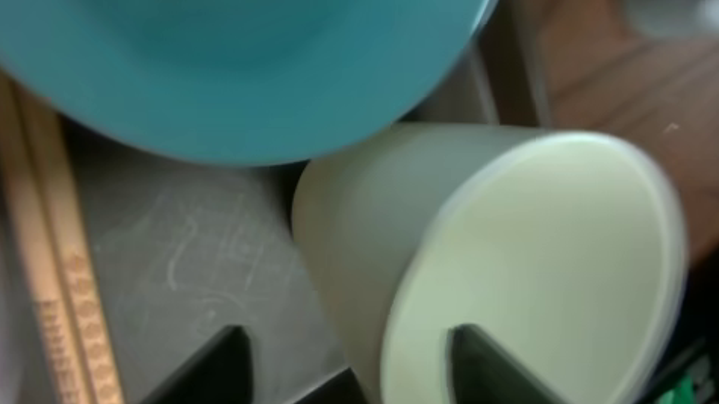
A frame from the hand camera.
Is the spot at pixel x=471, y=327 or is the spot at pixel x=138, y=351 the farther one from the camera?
spot at pixel x=138, y=351

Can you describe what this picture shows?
A close, slightly blurry view shows a white cup tipped on its side, with part of a rounded blue item above it. A pair of wooden chopsticks lies along the left, and two dark gripper tips reach in from the bottom edge.

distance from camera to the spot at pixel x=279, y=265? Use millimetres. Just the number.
167

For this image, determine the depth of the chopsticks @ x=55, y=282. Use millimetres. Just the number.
138

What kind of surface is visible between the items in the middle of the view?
It is a grey, scratched surface that looks like metal.

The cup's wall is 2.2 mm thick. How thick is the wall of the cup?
The wall of the cup is 2.2 mm thick.

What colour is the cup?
The cup is white.

